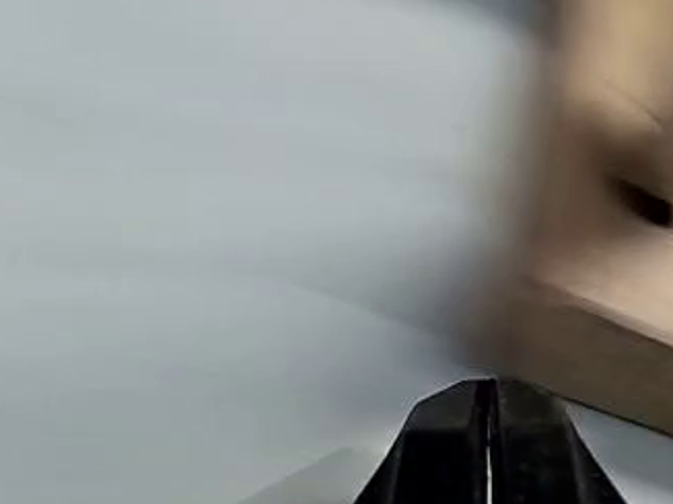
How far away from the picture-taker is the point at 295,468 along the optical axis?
0.306ft

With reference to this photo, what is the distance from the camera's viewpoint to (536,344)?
9.8 centimetres

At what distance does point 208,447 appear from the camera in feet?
0.307

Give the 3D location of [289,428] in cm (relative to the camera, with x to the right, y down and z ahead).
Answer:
(-0.7, 2.7, 9.7)

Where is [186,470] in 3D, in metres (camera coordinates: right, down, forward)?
(-0.021, 0.031, 0.091)

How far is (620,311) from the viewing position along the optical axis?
92mm

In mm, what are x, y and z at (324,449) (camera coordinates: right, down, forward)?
(-2, 30, 96)

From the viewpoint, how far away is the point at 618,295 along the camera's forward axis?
0.309ft

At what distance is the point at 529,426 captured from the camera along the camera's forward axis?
0.070 m

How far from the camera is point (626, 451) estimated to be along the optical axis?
0.101m

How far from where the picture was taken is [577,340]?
0.313 feet

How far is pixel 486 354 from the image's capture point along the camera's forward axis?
11.3 centimetres
